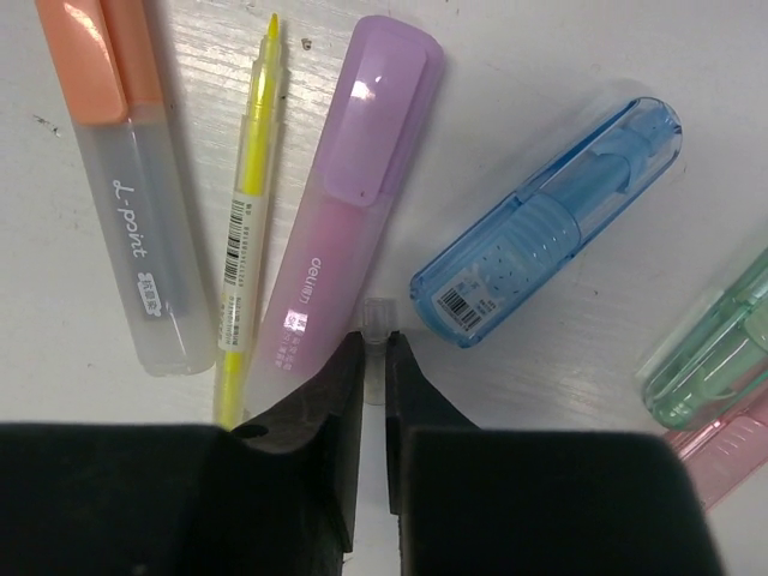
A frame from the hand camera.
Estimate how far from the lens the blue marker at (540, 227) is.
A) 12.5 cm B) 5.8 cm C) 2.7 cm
A) 12.5 cm
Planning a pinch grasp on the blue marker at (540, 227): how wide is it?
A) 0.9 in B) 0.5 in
A) 0.9 in
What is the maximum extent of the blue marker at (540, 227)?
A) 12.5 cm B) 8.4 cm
B) 8.4 cm
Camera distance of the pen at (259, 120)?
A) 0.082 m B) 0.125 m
B) 0.125 m
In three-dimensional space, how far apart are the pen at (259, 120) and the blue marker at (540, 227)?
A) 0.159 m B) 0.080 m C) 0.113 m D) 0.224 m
B) 0.080 m
